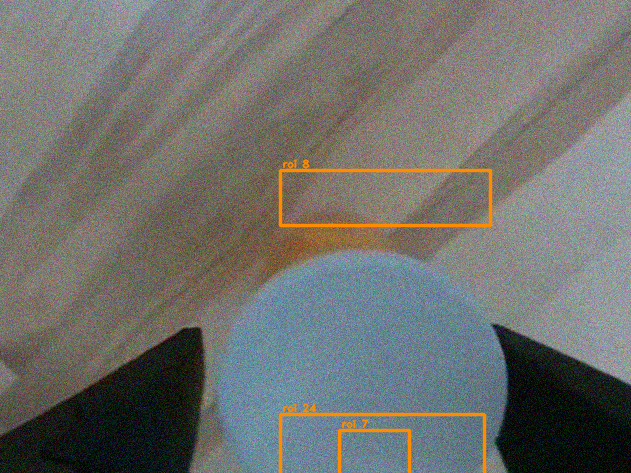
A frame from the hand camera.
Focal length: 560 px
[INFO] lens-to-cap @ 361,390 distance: 8.9 cm.
